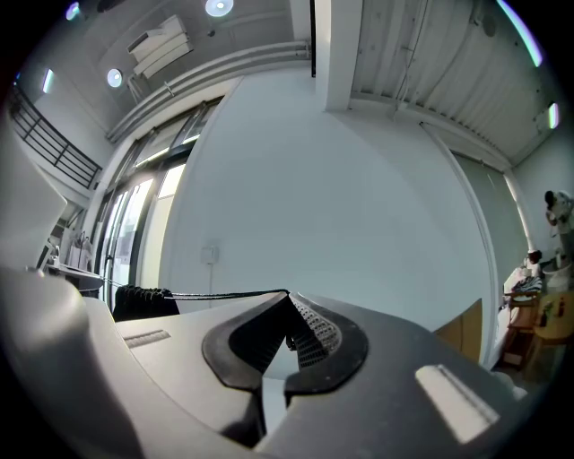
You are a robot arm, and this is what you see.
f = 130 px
Input: Compared with the spot at pixel column 327, row 154, is the spot at pixel column 252, row 259 farther from the camera? (yes/no)
Output: No.
Input: Taking depth into account, what's the distance between the spot at pixel column 336, row 235 and the spot at pixel column 334, row 140?
Output: Best guess: 67.3 centimetres.
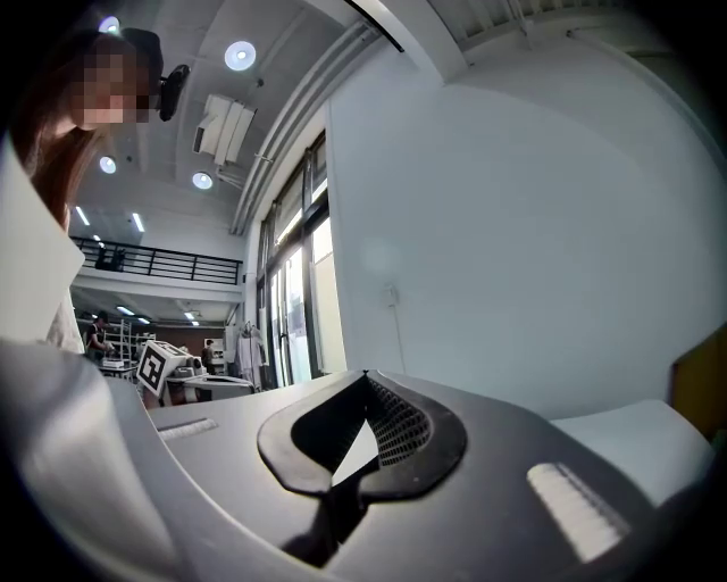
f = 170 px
Input: Compared with the spot at pixel column 339, row 164, is the spot at pixel column 287, row 133 farther from the camera? (yes/no)
Output: Yes.
Input: Taking depth into account, what's the distance between the spot at pixel column 339, row 164 and the spot at pixel column 441, row 287?
Output: Best guess: 137.6 centimetres.
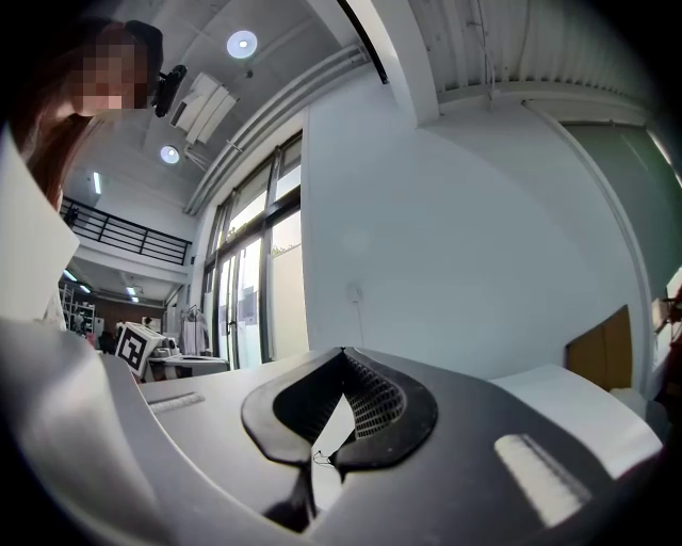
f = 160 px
Input: Compared with the spot at pixel column 291, row 253, is the spot at pixel column 348, row 236 farther from the camera? (yes/no)
Output: No.
Input: Taking depth into account, what's the distance between the spot at pixel column 291, row 253 and the spot at pixel column 272, row 298?
Output: Best guess: 61.6 centimetres.
